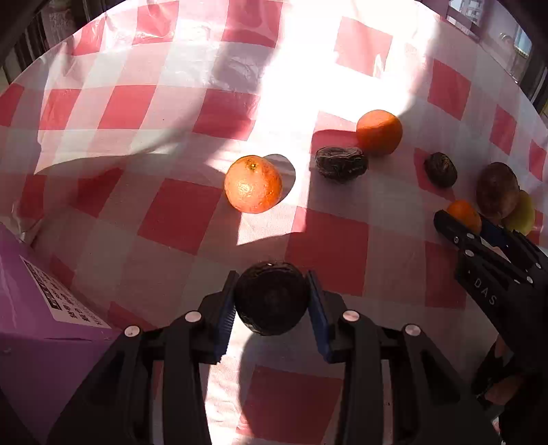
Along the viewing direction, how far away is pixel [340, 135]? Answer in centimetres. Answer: 18.8 centimetres
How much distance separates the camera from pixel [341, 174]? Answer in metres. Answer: 0.148 metres
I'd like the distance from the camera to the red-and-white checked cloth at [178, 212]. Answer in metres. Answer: 0.150 metres
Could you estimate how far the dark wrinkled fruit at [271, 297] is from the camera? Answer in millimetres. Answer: 97 millimetres
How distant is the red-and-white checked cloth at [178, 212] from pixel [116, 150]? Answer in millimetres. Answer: 99 millimetres
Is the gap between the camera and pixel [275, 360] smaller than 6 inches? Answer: Yes
